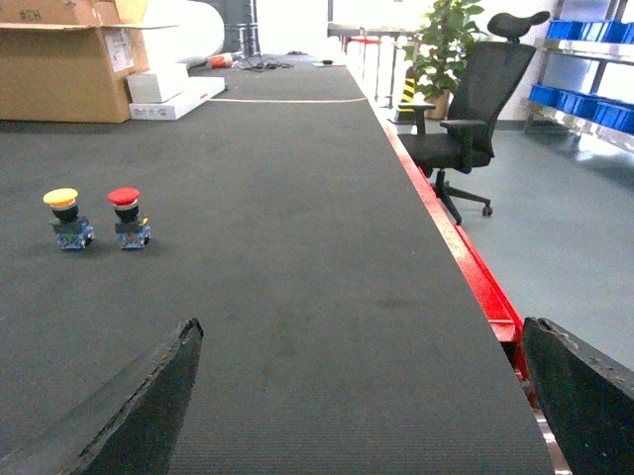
What's the length of the vector from the surface at (316, 238) to the surface at (315, 125)?
A: 52.4 inches
B: 74.6 inches
C: 36.8 inches
D: 25.9 inches
=> D
Estimate how far from the lens the surface at (497, 327) is.
A: 59.0 inches
B: 9.3 inches
C: 17.2 inches
D: 31.9 inches
=> C
Of the surface at (369, 220) and the surface at (435, 423), which one is farther from the camera?
A: the surface at (435, 423)
B: the surface at (369, 220)
=> B
I need the actual distance from the surface at (420, 343) to the surface at (497, 327), not the on-screen one.
A: 3.9 inches
B: 2.7 inches
=> A
If I'm looking through this camera, how far away is the surface at (315, 125)?
A: 45.3 inches
B: 86.5 inches
=> A
